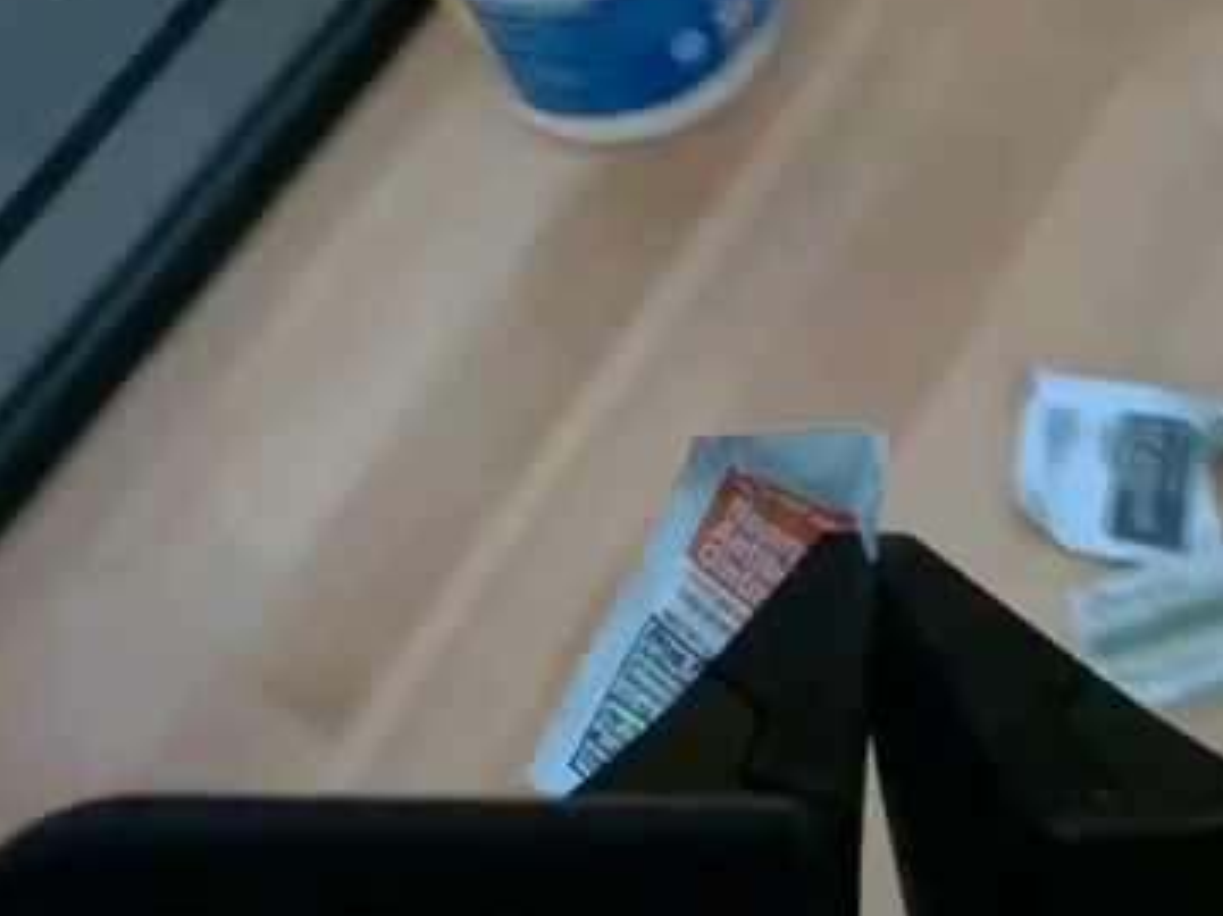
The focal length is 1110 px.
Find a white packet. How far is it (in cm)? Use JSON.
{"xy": [1112, 478], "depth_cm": 29.0}
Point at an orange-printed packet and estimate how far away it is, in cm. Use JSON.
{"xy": [778, 485], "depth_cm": 12.7}
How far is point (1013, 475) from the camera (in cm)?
29.8
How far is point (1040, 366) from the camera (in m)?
0.309
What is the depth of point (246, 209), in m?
0.385
